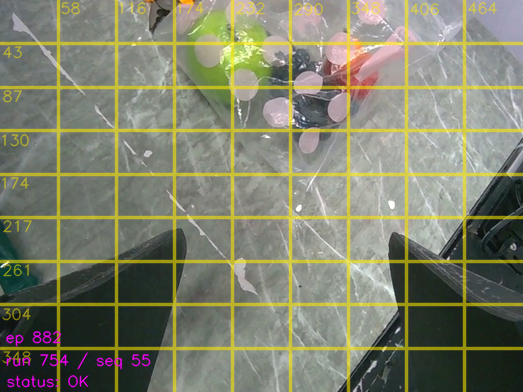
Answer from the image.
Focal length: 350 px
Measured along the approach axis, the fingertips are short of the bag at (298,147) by 0.145 meters.
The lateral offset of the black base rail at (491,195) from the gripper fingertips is 0.242 meters to the right.
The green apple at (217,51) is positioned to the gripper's left.
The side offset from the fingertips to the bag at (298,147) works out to 0.003 meters to the right.
